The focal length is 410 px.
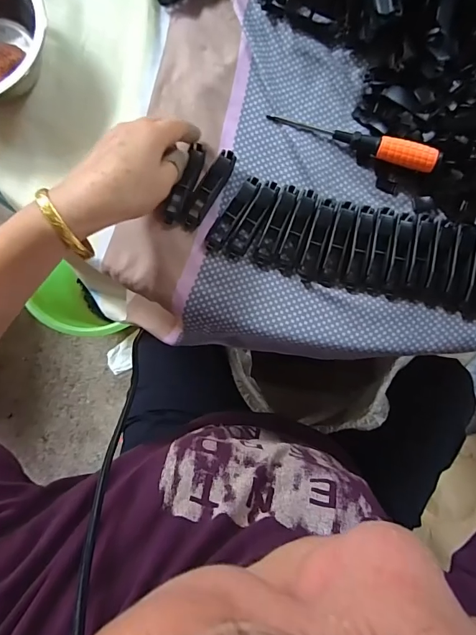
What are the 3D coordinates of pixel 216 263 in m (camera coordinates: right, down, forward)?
(-0.020, -0.050, 0.365)

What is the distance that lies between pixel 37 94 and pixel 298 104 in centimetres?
24.6

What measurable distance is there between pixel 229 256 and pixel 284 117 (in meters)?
0.144

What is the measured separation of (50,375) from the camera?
1166 mm

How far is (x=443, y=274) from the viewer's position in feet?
1.167

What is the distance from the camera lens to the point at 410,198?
1.233 feet

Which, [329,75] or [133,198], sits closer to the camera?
[133,198]

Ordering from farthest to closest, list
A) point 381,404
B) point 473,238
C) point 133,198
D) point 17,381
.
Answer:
point 17,381, point 381,404, point 473,238, point 133,198

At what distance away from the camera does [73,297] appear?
937 millimetres

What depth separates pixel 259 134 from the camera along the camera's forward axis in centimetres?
38.0

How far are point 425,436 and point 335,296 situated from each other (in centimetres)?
39.8

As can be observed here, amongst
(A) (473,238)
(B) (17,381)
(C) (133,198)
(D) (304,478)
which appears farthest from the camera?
(B) (17,381)

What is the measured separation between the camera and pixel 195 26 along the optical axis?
1.260 feet

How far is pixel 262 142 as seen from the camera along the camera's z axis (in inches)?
14.94

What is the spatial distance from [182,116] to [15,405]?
106.8 cm

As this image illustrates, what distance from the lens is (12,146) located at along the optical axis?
1.226 feet

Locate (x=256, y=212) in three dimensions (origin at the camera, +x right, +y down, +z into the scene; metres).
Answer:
(0.017, -0.094, 0.357)

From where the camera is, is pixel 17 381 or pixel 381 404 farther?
pixel 17 381

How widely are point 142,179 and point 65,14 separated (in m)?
0.231

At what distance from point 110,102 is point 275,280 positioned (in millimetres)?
230

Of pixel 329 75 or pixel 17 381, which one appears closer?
pixel 329 75

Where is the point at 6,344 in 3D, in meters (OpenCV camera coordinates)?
(-0.653, 0.074, 1.158)

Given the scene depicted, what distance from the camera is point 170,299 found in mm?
366
